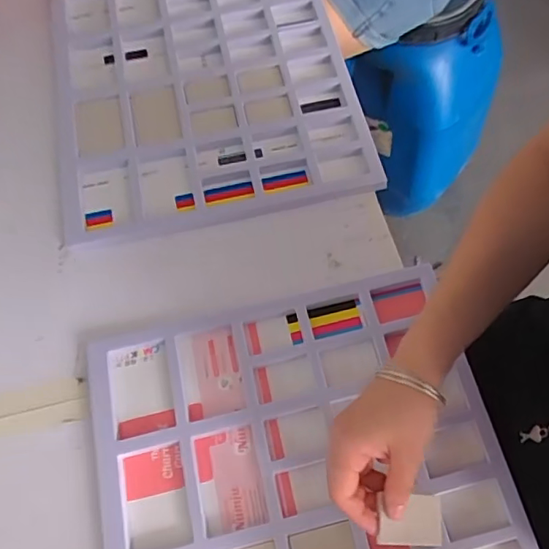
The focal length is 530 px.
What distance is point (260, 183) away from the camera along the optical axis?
2.020 ft

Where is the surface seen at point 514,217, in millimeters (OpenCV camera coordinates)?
(179, -39, 380)

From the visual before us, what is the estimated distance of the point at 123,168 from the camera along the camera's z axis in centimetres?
64.7

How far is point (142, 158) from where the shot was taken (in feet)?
2.13

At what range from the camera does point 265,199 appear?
0.60 metres

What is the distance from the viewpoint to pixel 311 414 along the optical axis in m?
0.47

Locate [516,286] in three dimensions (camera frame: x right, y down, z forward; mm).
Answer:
(189, 11, 391)

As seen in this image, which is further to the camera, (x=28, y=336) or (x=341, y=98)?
(x=341, y=98)

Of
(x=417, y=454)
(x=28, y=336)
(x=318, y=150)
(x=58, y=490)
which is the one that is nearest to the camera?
(x=417, y=454)

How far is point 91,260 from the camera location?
59.3 centimetres

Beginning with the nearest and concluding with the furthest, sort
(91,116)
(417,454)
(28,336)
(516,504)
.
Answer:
(417,454)
(516,504)
(28,336)
(91,116)

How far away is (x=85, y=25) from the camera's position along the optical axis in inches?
31.32

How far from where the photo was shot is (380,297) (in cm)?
52.9

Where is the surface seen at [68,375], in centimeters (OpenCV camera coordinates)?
(-19.2, 10.3, 52.7)

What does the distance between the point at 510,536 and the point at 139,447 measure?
33.1cm

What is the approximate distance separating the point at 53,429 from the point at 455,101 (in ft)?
3.22

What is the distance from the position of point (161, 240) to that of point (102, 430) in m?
0.21

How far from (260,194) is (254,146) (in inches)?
2.92

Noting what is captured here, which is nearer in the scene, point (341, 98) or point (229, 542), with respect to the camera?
point (229, 542)

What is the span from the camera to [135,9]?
80.9 cm

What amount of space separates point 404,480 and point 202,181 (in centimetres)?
39.4

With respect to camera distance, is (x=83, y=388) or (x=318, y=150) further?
(x=318, y=150)

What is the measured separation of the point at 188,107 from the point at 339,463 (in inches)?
18.52
